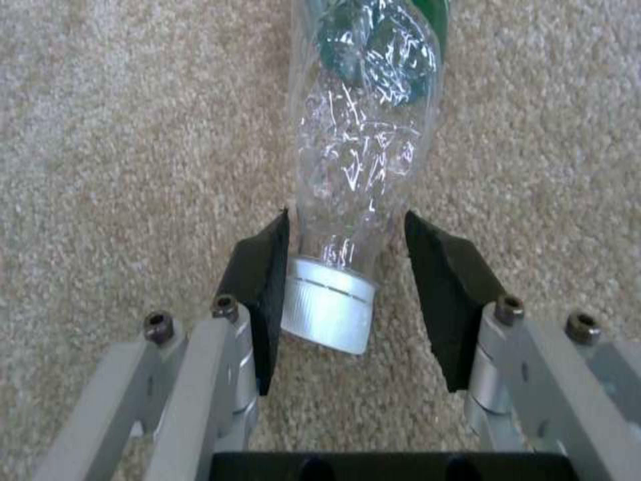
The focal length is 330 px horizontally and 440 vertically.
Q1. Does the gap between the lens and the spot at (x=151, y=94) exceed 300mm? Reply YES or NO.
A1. NO

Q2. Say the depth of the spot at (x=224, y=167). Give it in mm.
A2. Around 144mm.

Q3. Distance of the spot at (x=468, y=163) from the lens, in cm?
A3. About 13.3cm.

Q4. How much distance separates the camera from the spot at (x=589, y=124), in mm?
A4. Close to 133mm.

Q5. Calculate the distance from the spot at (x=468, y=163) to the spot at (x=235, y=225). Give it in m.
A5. Looks like 0.098m.

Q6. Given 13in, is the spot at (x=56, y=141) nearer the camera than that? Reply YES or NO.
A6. YES

